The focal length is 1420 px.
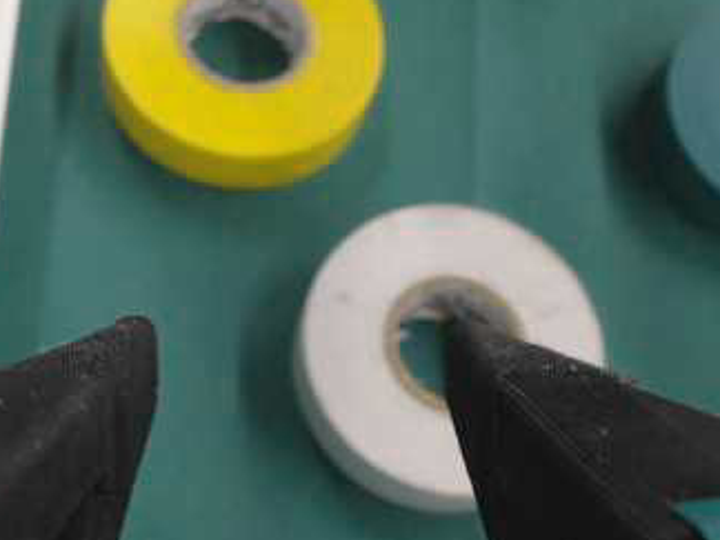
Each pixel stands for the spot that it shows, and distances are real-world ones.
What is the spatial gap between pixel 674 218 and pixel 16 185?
16.4 centimetres

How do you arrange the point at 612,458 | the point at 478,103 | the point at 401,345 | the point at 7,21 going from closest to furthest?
1. the point at 612,458
2. the point at 7,21
3. the point at 401,345
4. the point at 478,103

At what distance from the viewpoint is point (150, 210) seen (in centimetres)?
33.5

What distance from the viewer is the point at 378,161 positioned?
353 mm

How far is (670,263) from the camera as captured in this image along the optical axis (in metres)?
0.359

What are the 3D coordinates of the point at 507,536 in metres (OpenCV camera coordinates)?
(0.014, 0.025, 0.132)

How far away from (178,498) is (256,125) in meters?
0.088

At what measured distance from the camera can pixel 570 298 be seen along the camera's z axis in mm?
330

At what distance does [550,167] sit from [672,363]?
58 millimetres

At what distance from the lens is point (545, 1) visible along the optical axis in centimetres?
38.2

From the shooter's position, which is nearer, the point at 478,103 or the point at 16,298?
the point at 16,298

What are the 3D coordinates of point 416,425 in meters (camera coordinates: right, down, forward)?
(0.012, 0.034, 0.310)

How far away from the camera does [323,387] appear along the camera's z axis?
1.015 ft

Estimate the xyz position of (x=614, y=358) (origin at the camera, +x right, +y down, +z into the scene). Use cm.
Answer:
(6.1, 2.2, 34.6)

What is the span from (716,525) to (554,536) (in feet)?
0.089

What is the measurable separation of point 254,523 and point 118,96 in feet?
0.343

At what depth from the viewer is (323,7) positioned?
0.346 metres

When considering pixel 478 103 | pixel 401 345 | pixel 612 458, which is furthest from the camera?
pixel 478 103

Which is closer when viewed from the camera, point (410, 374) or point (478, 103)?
point (410, 374)

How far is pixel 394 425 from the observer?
309 millimetres

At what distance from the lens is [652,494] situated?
0.311ft

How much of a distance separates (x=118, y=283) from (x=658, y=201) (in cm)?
13.9

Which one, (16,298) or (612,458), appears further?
(16,298)
